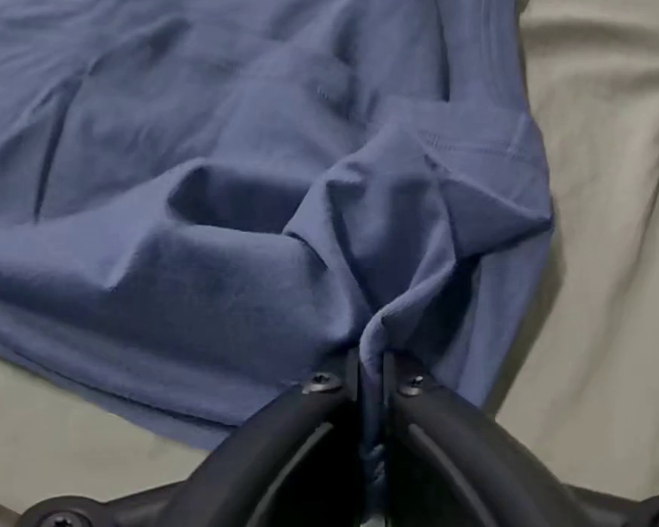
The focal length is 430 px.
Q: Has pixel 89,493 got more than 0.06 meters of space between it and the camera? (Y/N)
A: Y
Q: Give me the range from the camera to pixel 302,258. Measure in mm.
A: Roughly 114 millimeters from the viewpoint.
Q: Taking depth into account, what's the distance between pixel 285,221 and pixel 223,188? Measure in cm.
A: I get 2.2 centimeters.
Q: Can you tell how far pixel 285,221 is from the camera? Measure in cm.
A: Somewhere near 13.1 centimeters.
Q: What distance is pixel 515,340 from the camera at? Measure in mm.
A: Close to 138 millimeters.
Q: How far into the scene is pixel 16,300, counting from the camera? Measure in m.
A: 0.118 meters or so.
